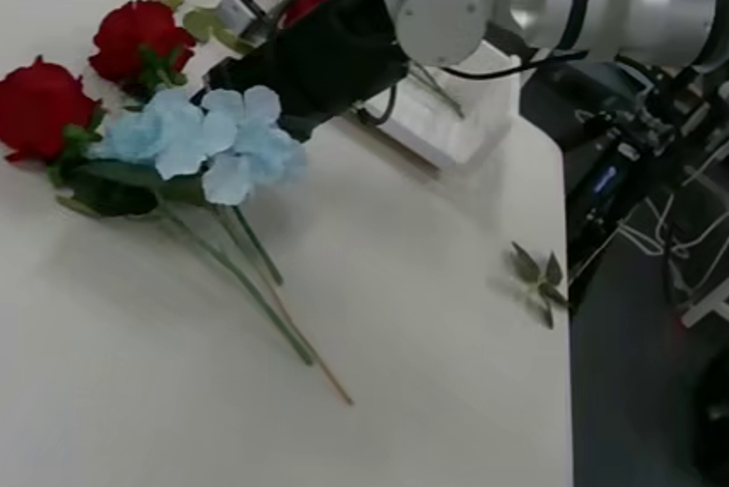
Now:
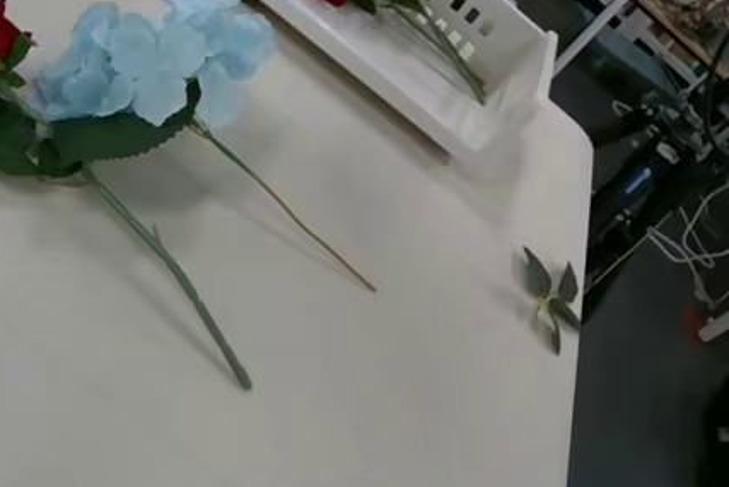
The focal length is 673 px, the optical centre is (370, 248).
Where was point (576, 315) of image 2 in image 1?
[563, 295]
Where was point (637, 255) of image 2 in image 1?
[612, 248]
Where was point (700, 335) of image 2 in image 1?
[683, 322]
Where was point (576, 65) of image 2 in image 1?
[538, 79]
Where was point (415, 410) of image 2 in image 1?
[442, 378]
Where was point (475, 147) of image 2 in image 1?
[461, 160]
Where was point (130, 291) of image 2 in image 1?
[210, 298]
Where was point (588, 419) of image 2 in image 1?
[586, 409]
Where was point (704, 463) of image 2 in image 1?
[699, 441]
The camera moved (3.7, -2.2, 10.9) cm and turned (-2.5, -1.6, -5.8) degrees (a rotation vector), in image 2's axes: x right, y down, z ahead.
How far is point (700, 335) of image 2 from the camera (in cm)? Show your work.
In image 1: (683, 322)
Lens distortion: small
Without the rotation = (683, 322) rotated by (2.5, 1.6, 5.8) degrees = (697, 326)
Parallax in y = 326 - 335 = -9 px, too small to triangulate
Depth ~ 268.3 cm
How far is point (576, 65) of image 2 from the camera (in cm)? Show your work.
In image 1: (538, 79)
Lens distortion: small
Without the rotation = (538, 79) rotated by (2.5, 1.6, 5.8) degrees = (578, 65)
Parallax in x = 578 - 576 = 2 px, too small to triangulate
Depth ~ 393.6 cm
